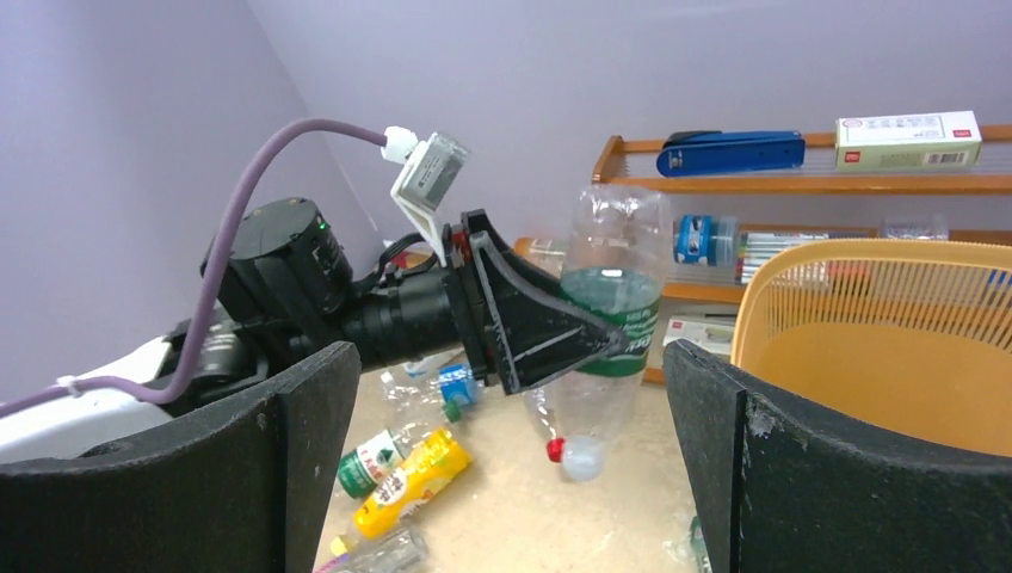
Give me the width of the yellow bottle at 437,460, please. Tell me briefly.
roughly 5.7 cm

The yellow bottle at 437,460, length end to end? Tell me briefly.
I'd put the yellow bottle at 437,460 at 17.3 cm.

